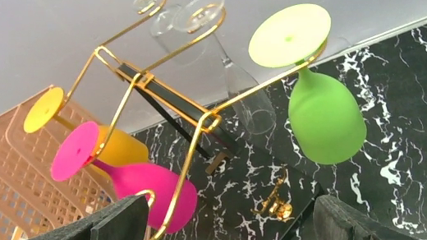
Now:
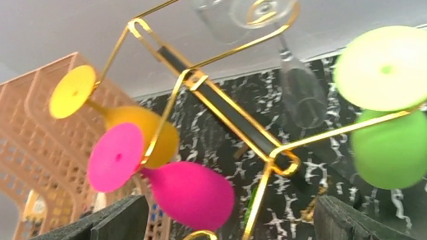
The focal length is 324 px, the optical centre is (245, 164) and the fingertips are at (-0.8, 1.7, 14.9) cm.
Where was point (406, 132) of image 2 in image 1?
[326, 98]
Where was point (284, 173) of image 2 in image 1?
[209, 129]
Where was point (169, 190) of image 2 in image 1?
[128, 186]
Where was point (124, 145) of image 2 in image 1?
[83, 141]
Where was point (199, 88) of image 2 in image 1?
[148, 85]
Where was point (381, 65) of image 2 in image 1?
[285, 36]
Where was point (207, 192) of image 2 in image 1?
[165, 190]
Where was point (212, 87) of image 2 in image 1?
[158, 83]
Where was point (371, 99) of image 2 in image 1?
[277, 59]
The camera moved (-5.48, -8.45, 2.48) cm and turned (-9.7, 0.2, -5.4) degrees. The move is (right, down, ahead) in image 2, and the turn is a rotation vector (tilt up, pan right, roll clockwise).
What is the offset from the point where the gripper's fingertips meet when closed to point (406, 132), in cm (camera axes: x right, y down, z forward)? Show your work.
Match in image 1: (326, 98)
Lens distortion: small
Without the rotation = (326, 98) rotated by (9.7, -0.2, 5.4) degrees = (338, 47)
Parallax in y = 47 - 132 = -85 px
Pixels from centre = 47 - 164 = -117 px
Depth = (focal length * move down - pixels from centre * move ahead) / parallax = (324 * (-8.45) - (-117) * 2.48) / (-85) = (-2737.8 - (-290.16)) / (-85) = -2447.64 / (-85) = 28.8 cm
Right of the camera = (x - centre x) * depth / focal length = (406 - 245) * 28.8 / 324 = 14.3 cm
Down from the camera = (y - centre y) * depth / focal length = (132 - 164) * 28.8 / 324 = -2.8 cm
Offset = (right, down, depth) - fingertips = (14.3, -2.8, 28.8) - (-0.8, 1.7, 14.9) = (15.1, -4.5, 13.9) cm
Between the fingers? no
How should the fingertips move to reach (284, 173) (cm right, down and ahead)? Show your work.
Match in image 1: (209, 129)
Lens distortion: small
Without the rotation = (209, 129) rotated by (9.7, -0.2, 5.4) degrees = (213, 69)
Parallax in y = 69 - 173 = -104 px
Pixels from centre = 69 - 164 = -95 px
Depth = (focal length * move down - pixels from centre * move ahead) / parallax = (324 * (-8.45) - (-95) * 2.48) / (-104) = (-2737.8 - (-235.6)) / (-104) = -2502.2 / (-104) = 24.1 cm
Right of the camera = (x - centre x) * depth / focal length = (284 - 245) * 24.1 / 324 = 2.9 cm
Down from the camera = (y - centre y) * depth / focal length = (173 - 164) * 24.1 / 324 = 0.7 cm
Offset = (right, down, depth) - fingertips = (2.9, 0.7, 24.1) - (-0.8, 1.7, 14.9) = (3.7, -1.0, 9.2) cm
Between the fingers? no
